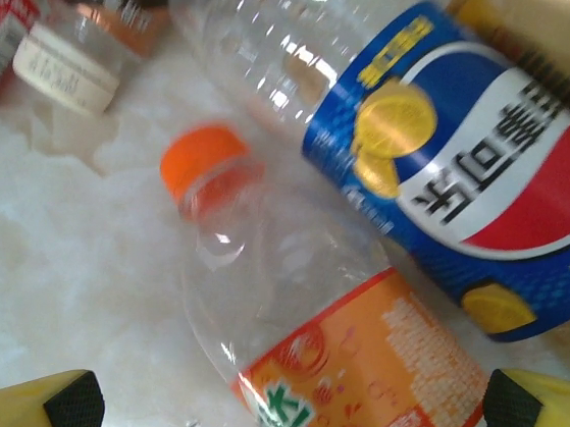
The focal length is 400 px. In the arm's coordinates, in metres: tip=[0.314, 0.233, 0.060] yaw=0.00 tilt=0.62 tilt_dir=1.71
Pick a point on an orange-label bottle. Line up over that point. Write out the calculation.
Orange-label bottle: at (369, 392)
Spot straight below the gripper: (294, 390)
Offset right in the image ≈ 0.017 m
Offset up in the image ≈ 0.000 m
Image right, in the arm's axes = (cos(yaw), sin(yaw)) = (cos(0.00), sin(0.00)) = (1.000, 0.000)
Image up, in the arm's axes = (-sin(yaw), cos(yaw)) = (0.000, 1.000)
Move = offset right × image right + offset up × image up = 0.017 × (1.000, 0.000) + 0.000 × (0.000, 1.000) = (0.017, 0.000) m
Target = tip + move = (0.314, 0.233) + (0.017, 0.000) = (0.331, 0.233) m
Distance to move = √(0.017² + 0.000²) = 0.017 m
Lined up already (within 0.02 m)? 0.017 < 0.02, so yes
